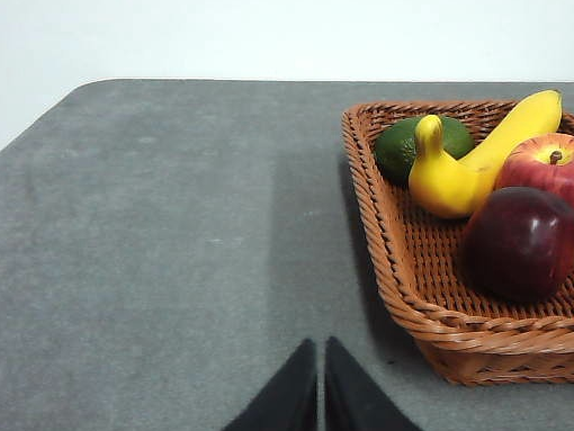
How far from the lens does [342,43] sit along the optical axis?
2.244 feet

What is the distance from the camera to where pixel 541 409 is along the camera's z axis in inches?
9.59

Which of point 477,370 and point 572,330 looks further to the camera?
point 477,370

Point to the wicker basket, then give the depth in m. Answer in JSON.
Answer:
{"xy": [404, 281], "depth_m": 0.229}

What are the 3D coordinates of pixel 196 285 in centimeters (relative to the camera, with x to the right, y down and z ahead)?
(-5.8, 4.5, 33.2)

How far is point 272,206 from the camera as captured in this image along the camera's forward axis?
16.49 inches

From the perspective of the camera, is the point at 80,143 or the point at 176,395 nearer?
the point at 176,395

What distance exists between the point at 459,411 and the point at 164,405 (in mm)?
144

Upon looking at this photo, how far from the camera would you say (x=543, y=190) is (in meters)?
0.30

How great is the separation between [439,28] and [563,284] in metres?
0.48

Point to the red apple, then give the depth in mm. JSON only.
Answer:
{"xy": [556, 172], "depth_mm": 305}

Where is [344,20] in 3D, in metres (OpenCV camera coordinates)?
(0.076, -0.253, 0.669)

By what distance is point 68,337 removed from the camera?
11.61 inches

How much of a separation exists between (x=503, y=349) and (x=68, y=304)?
0.25 m

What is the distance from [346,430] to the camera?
0.283 feet

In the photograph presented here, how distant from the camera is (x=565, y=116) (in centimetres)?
41.4

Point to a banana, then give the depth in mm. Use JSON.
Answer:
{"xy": [476, 163], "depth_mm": 352}

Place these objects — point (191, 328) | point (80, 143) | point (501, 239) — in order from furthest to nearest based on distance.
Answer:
point (80, 143), point (191, 328), point (501, 239)

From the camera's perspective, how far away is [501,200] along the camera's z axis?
0.29 meters

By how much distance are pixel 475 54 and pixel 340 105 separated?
0.22m
